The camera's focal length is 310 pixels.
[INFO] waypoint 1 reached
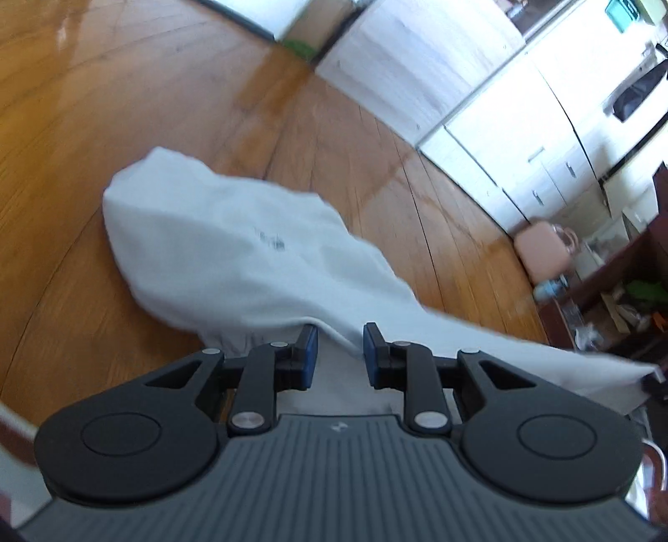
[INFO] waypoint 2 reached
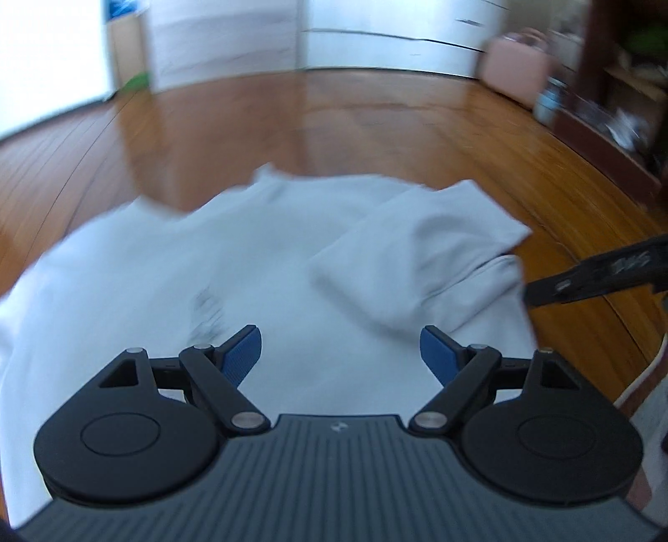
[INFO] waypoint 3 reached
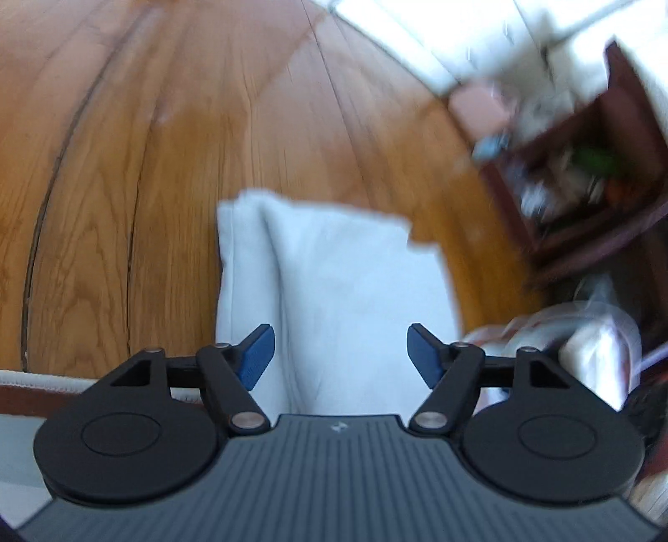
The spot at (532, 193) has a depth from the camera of 96.8 cm.
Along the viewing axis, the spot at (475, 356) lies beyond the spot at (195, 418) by 3.1 cm.
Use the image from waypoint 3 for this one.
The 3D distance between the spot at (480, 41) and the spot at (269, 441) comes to 145.2 cm.
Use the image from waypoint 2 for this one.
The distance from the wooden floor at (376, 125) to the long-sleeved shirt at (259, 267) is 41.3 cm.
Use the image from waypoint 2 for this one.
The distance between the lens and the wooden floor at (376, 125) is 53.7 cm.
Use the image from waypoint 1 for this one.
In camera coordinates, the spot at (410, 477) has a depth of 4.9 cm.
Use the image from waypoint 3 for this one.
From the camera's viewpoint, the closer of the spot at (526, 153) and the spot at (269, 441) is the spot at (269, 441).
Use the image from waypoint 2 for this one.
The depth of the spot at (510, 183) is 44.5 cm.
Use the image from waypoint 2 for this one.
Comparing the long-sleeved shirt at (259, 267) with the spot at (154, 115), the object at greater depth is the spot at (154, 115).
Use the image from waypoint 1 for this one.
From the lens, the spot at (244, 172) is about 32.7 cm away.
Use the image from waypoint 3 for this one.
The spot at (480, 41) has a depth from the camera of 95.7 cm.
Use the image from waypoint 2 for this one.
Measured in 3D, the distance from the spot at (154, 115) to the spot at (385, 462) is 75.5 cm.
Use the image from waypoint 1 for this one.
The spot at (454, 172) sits 103.7 cm from the camera.
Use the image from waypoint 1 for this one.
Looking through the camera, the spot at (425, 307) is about 40.1 cm away.
